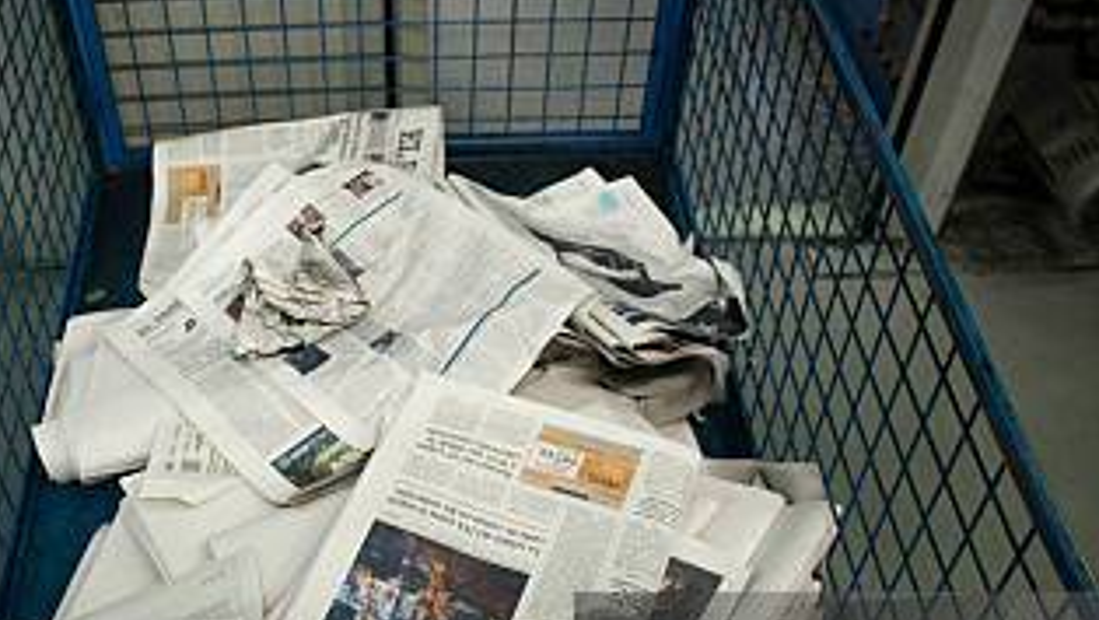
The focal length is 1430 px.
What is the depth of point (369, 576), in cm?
146.3
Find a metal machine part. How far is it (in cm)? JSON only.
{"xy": [1086, 155], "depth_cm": 235.6}
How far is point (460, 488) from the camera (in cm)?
151.6
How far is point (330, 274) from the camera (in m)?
1.773
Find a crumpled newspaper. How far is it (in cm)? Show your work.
Location: (295, 292)
Endpoints: (239, 355), (337, 250)
Size in pixels = sqrt((337 - 239)^2 + (355 - 250)^2) = 144 px
True size ≈ 17.6 cm
Depth = focal length * true size / size in pixels = 1430 * 17.6 / 144 = 174.8 cm
